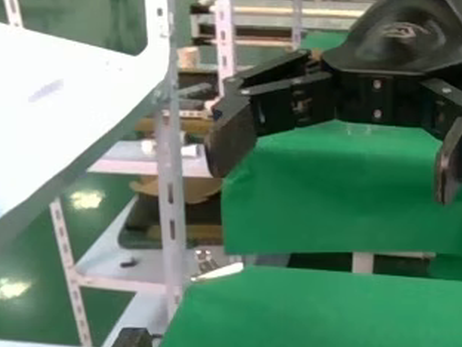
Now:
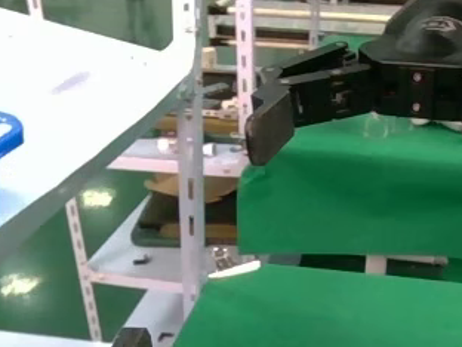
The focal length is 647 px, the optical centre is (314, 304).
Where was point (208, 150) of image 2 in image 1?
[190, 151]
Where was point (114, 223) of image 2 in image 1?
[102, 225]
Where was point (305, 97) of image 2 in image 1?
[267, 106]
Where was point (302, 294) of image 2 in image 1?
[286, 295]
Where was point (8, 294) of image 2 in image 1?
out of view
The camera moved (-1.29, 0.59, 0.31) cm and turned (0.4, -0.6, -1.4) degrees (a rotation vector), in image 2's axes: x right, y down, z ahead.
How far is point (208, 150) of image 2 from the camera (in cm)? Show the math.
Match in image 1: (190, 151)
Lens distortion: small
With the camera's turn undone = (190, 151) rotated by (-0.4, 0.6, 1.4) degrees = (201, 153)
Shift in x = 201 - 208 = -7 px, too small to triangulate
Depth by eye: about 162.8 cm
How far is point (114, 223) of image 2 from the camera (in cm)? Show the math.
Match in image 1: (102, 225)
Lens distortion: small
With the camera's turn undone = (102, 225) rotated by (-0.4, 0.6, 1.4) degrees = (112, 225)
Shift in x = 112 - 114 = -2 px, too small to triangulate
Depth by eye: about 264.4 cm
